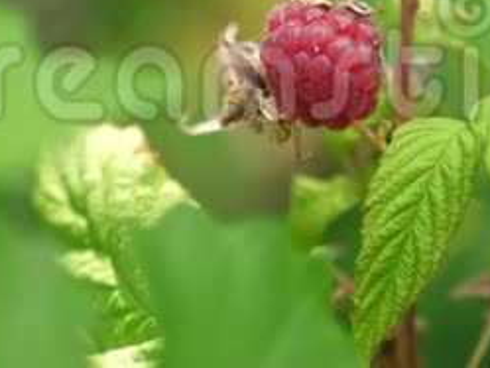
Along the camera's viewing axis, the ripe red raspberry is 10.8 inches out.
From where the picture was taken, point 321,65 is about 10.9 inches away.
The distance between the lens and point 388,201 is 10.5 inches.
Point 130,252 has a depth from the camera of 11.1 inches.
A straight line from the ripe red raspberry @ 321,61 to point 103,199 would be 1.6 inches long.
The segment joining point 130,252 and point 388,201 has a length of 1.5 inches.
